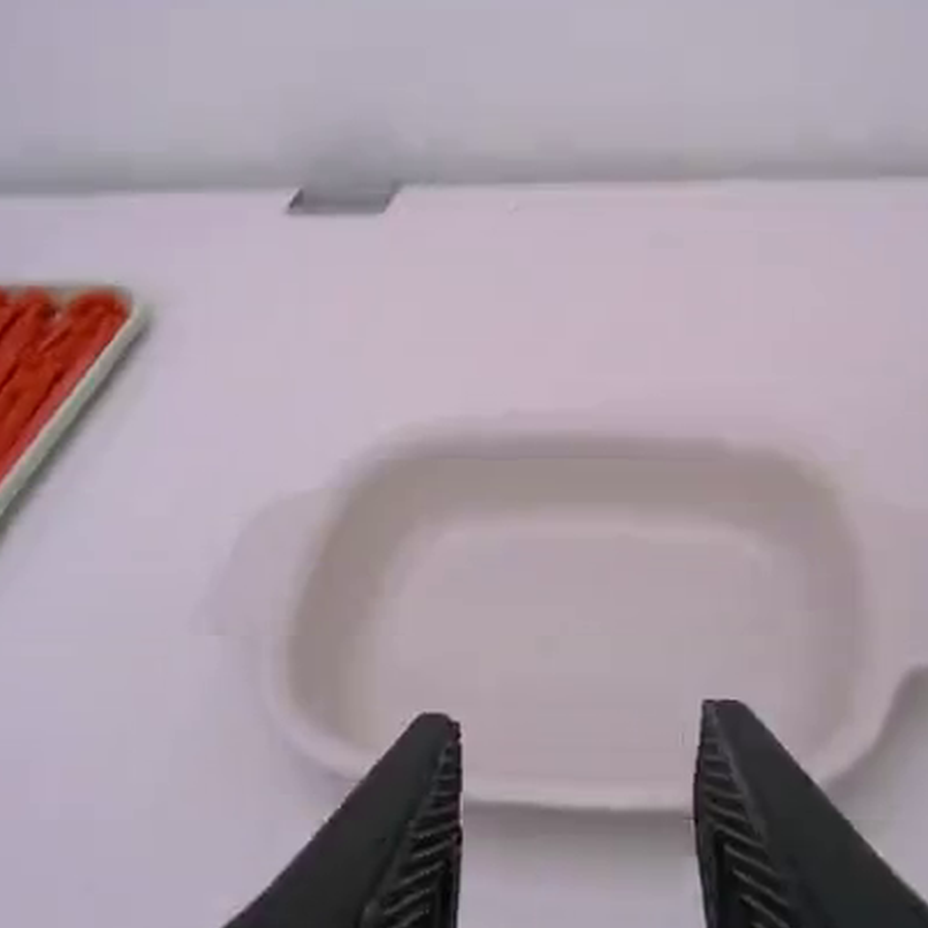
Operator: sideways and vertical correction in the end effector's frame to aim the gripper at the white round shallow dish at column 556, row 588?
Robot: Left: 0.9 centimeters and down: 12.7 centimeters
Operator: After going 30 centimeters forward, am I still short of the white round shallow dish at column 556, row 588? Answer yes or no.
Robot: No
